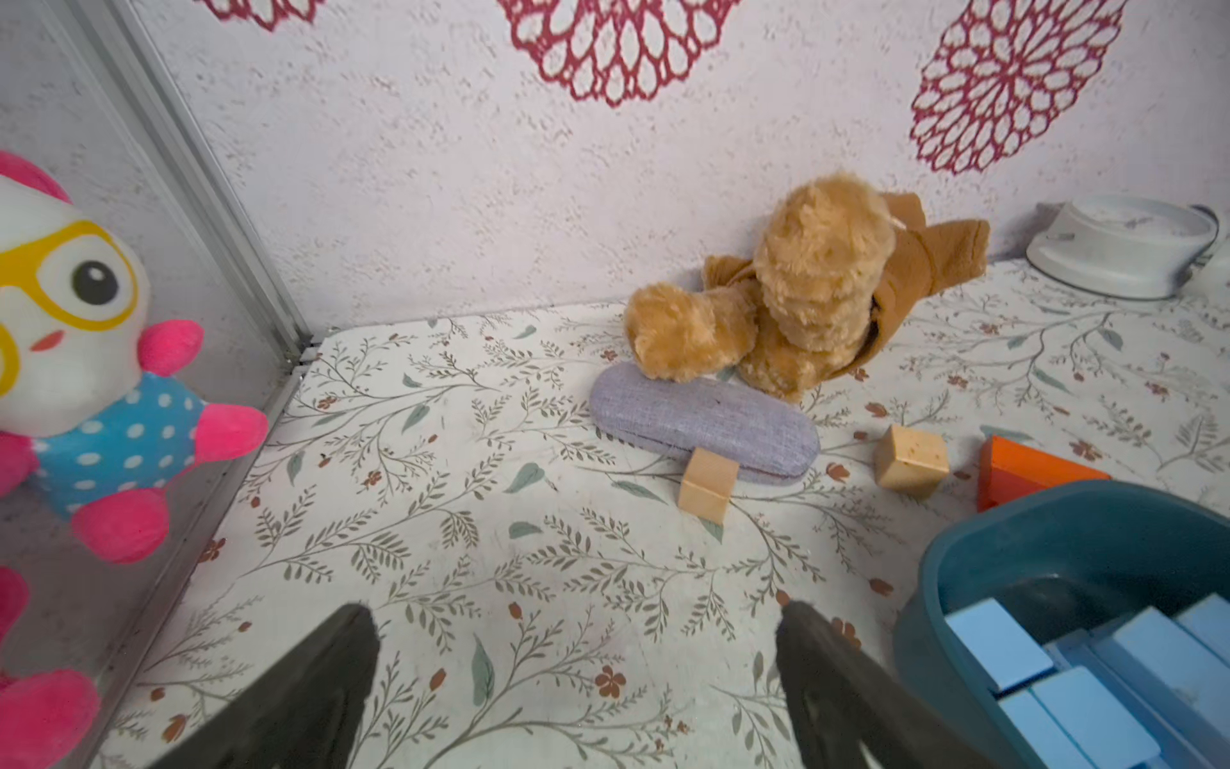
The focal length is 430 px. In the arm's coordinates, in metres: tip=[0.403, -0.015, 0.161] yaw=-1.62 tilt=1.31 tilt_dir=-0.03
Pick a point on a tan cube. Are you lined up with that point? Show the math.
Tan cube: at (708, 482)
Spot straight below the gripper: (610, 760)
Error right in the image ≈ 0.064 m
Error up in the image ≈ 0.115 m
Image right, in the arm's axes = (cos(yaw), sin(yaw)) = (cos(-1.62), sin(-1.62)) = (-0.049, -0.999)
Image up, in the arm's axes = (-sin(yaw), cos(yaw)) = (0.999, -0.049)
Move = error right · image right + error up · image up = 0.064 · (-0.049, -0.999) + 0.115 · (0.999, -0.049) = (0.112, -0.070) m
New position = tip + move = (0.403, -0.015) + (0.112, -0.070) = (0.515, -0.085) m
Distance to move = √(0.112² + (-0.070)²) = 0.132 m
Lined up (within 0.02 m)? 0.132 ≥ 0.02, so no
